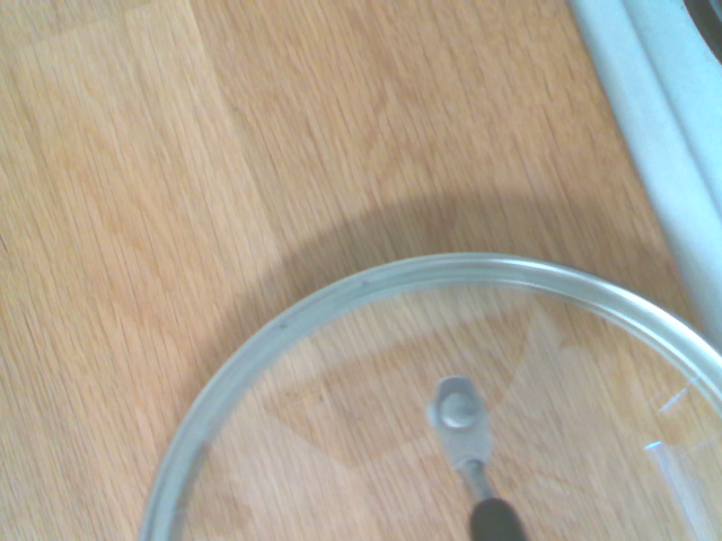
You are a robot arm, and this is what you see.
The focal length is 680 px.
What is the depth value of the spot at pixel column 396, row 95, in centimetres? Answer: Depth: 19.7 centimetres.
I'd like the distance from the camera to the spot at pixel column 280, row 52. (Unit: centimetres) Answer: 19.7 centimetres from the camera.
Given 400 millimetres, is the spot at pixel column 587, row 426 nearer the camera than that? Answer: Yes.
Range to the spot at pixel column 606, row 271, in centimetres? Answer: The spot at pixel column 606, row 271 sits about 19.3 centimetres away.
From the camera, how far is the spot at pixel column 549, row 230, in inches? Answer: Looks like 7.6 inches.
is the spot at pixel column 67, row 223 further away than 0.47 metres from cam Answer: No.
